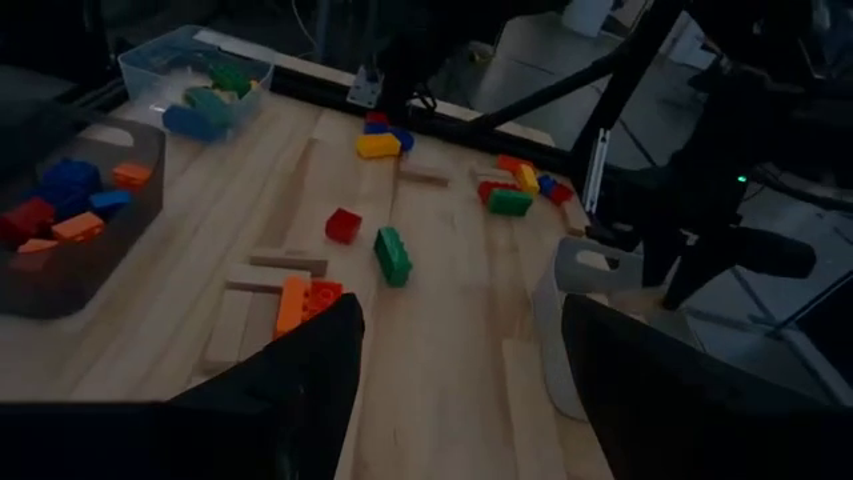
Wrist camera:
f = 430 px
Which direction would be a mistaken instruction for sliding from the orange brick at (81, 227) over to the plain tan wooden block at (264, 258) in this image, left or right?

Left.

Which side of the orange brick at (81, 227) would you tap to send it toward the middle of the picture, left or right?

Left.

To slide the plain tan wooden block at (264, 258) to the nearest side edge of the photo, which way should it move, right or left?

Left.

